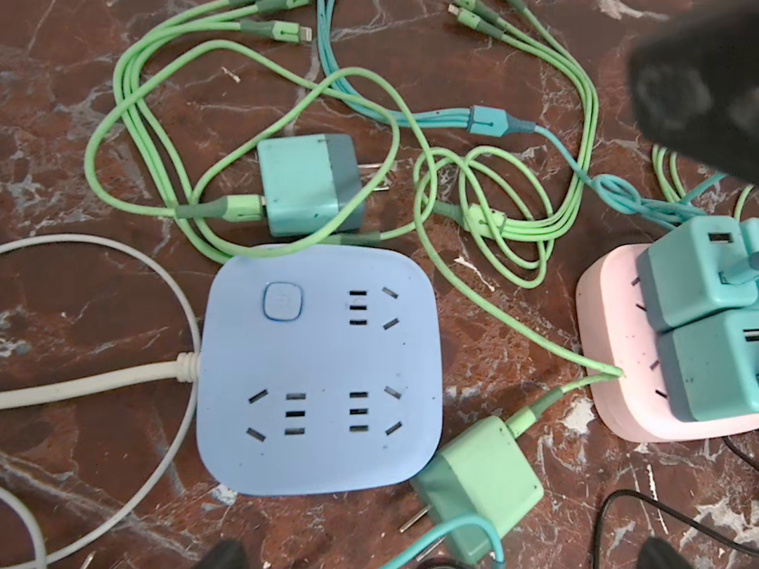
### Would moving the gripper rightward in the image take it from the teal plug at 307,184 toward the pink socket at 611,345?
yes

### Suppose the teal plug at 307,184 and the green plug at 479,484 trade spots. Would the teal plug at 307,184 then be the one farther right in the image?
yes

### Reading the photo row by row from the top, which of the pink socket at 611,345 or the teal plug at 307,184 would you reach first?
the teal plug

### If this photo were flipped top-to-bottom, would the green plug at 479,484 be to the right or left of the pink socket at 611,345?
left

